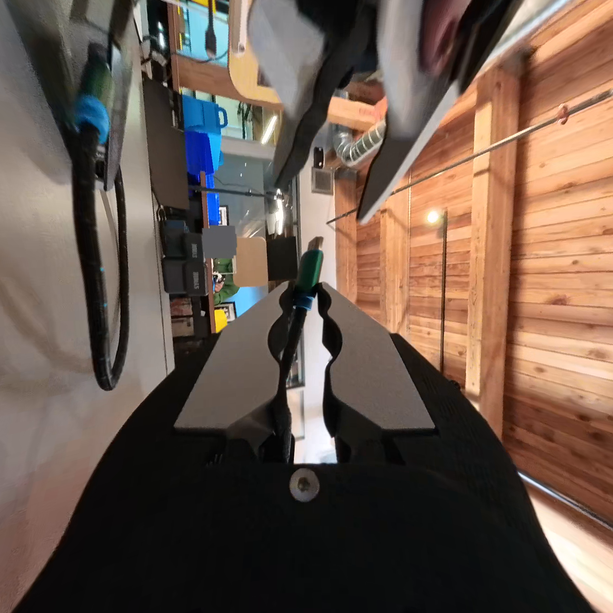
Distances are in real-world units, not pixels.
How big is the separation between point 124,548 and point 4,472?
0.084m

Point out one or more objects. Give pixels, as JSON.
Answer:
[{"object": "black cable", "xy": [95, 299]}]

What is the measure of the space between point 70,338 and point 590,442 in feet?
10.138

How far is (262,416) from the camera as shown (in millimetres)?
69

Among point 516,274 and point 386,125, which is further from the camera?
point 516,274

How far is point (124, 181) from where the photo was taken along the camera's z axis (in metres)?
0.275

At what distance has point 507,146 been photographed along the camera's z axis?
219.6 centimetres

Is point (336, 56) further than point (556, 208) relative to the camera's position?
No

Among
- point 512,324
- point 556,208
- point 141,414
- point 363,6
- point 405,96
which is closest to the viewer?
point 141,414

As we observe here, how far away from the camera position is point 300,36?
0.120 metres

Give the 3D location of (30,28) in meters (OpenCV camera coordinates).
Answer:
(-0.127, -0.128, 0.118)

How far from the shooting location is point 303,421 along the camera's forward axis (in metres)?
4.603

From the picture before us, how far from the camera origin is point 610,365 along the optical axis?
183.3 centimetres

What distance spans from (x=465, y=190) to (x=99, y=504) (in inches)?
133.66

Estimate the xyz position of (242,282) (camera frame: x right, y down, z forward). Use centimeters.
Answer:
(-44.5, -16.8, 178.9)

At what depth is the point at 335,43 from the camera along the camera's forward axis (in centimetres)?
12.8

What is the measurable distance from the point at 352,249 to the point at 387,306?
5.010 feet

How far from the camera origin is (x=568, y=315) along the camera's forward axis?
2.022 m
